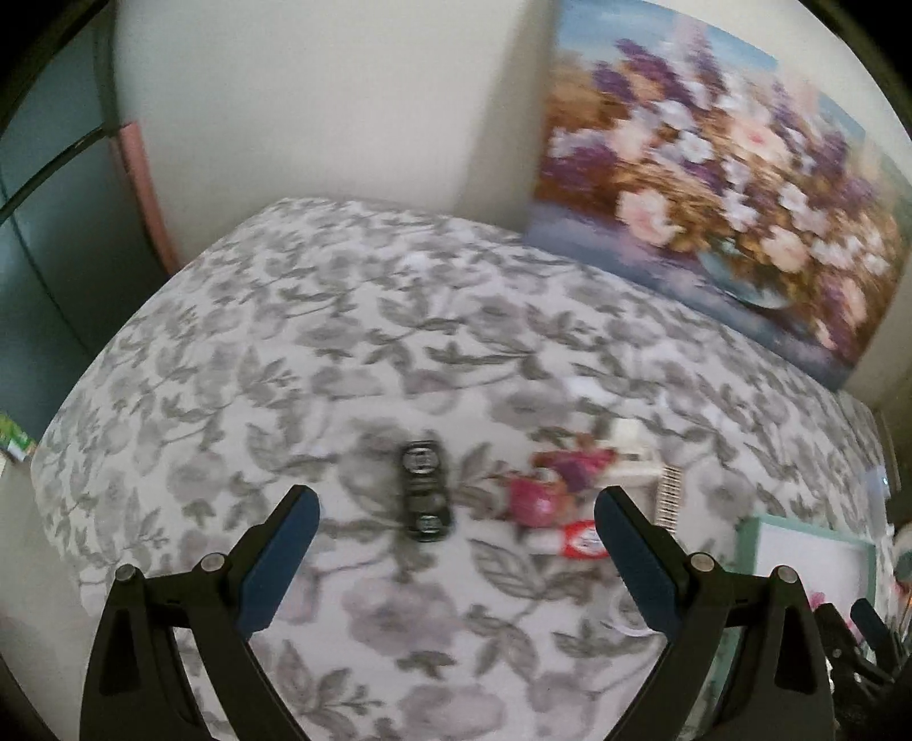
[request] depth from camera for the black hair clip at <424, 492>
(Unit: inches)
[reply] 9 in or so.
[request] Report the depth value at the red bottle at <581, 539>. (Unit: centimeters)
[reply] Somewhere near 21 cm.
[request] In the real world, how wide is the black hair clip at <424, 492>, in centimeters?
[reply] Probably around 3 cm.
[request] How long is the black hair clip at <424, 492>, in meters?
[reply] It's about 0.07 m long.
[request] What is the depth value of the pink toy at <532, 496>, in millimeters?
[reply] 211 mm or so.
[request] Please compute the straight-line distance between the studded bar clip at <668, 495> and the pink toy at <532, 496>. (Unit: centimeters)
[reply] About 12 cm.
